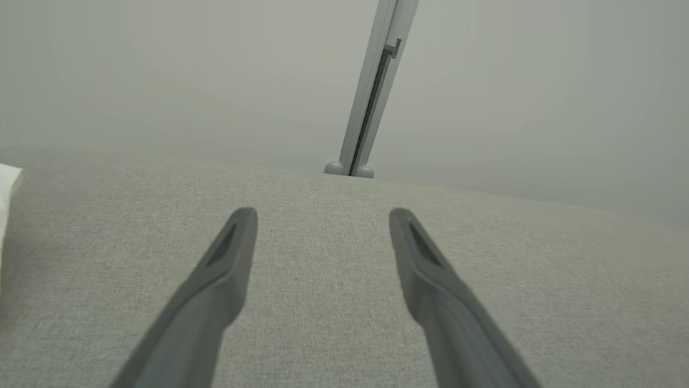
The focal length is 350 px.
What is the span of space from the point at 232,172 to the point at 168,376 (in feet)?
1.185

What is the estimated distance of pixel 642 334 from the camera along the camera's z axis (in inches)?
11.68

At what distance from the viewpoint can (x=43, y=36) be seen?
22.10 inches

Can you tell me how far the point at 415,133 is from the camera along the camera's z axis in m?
0.749

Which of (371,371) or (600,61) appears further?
(600,61)

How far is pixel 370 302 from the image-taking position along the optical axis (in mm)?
262

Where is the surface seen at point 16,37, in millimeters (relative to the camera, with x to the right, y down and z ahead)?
(-558, -268, 556)

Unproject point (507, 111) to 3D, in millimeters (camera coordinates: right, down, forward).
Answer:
(340, -172, 741)

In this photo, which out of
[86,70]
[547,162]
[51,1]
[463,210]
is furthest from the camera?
[547,162]

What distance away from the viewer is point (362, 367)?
0.218m

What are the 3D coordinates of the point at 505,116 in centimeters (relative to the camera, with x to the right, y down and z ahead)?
(33.9, -16.3, 74.8)

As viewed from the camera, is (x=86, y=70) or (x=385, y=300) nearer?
(x=385, y=300)

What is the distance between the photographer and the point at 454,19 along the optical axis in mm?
632

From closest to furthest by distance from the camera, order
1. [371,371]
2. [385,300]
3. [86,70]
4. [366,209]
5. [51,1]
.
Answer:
[371,371] < [385,300] < [366,209] < [51,1] < [86,70]

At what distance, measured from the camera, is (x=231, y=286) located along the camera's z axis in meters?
0.080

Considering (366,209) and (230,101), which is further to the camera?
(230,101)

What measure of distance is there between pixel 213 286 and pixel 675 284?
503 mm

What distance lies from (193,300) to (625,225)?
2.015 ft

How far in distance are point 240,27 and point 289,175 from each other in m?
0.334

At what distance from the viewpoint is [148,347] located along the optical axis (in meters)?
0.062

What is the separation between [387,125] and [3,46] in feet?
2.324

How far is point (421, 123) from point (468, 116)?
9.9 centimetres

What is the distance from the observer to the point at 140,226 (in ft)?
0.933
